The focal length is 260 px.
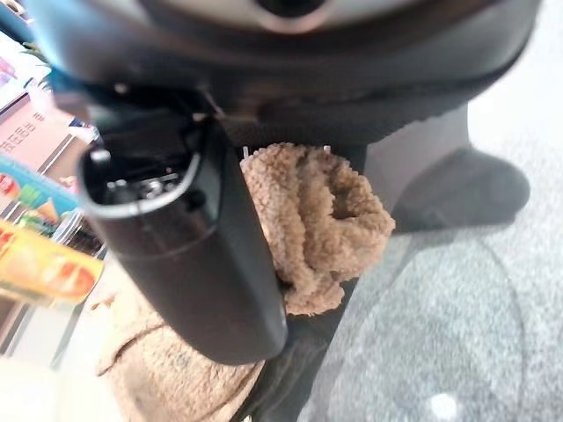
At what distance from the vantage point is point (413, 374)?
1.238 feet

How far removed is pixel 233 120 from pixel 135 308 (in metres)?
0.105

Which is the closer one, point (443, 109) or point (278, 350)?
point (443, 109)

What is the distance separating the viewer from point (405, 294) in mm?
445

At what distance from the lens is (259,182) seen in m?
0.089

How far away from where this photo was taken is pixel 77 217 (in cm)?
51.0

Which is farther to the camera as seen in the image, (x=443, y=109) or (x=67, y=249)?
(x=67, y=249)

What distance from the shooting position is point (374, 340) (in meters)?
0.436

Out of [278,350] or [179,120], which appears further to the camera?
[278,350]

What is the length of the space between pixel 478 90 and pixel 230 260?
0.245 feet

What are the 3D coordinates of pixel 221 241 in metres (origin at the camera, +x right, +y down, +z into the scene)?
(-0.015, 0.006, 0.068)

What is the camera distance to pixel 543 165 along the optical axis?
0.427 m

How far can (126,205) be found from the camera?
0.056 m

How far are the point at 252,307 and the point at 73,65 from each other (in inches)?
2.81

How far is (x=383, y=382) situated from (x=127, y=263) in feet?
1.471

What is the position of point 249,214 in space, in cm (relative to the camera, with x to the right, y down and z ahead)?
(-0.9, -0.1, 7.7)

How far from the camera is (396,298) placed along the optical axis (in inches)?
17.74
